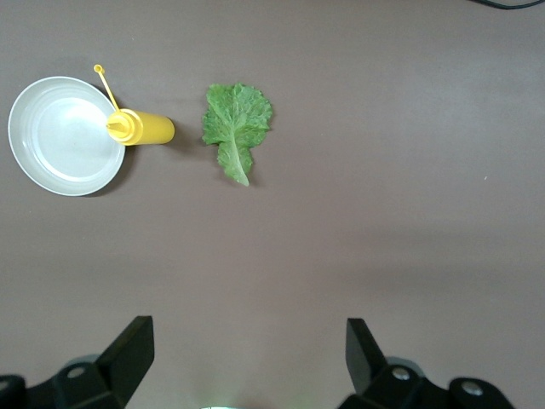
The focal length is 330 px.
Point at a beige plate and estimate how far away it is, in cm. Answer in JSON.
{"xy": [60, 136], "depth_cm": 57.1}
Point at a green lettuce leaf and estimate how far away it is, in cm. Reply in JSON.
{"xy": [237, 120], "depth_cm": 54.7}
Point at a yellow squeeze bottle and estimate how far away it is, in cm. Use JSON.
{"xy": [146, 127], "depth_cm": 45.2}
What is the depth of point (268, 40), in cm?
54.1
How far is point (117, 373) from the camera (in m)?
0.116
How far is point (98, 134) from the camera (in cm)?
57.0
